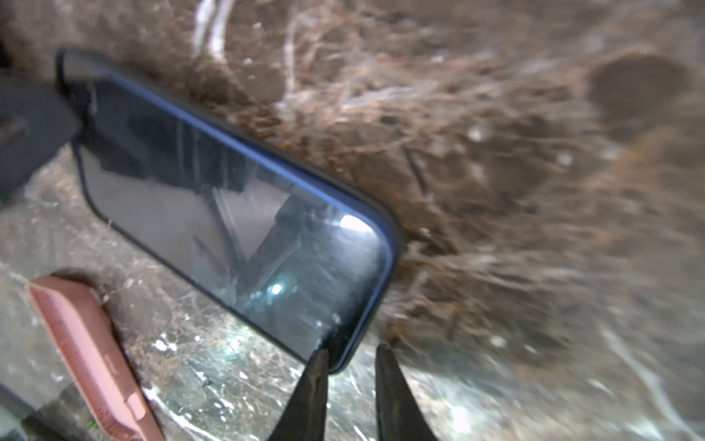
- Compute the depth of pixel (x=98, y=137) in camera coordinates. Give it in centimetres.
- approximately 10.3 centimetres
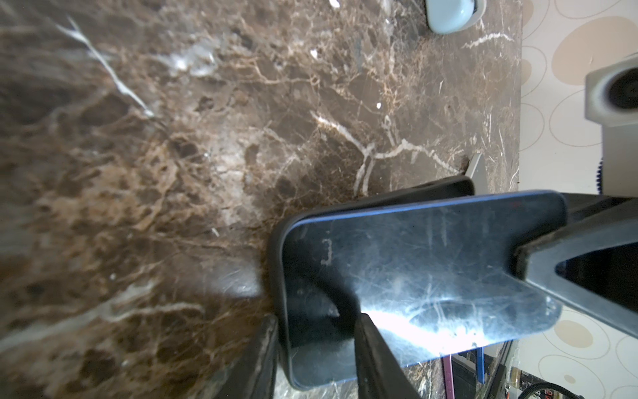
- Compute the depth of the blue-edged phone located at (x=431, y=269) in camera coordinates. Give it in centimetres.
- approximately 10.1 centimetres
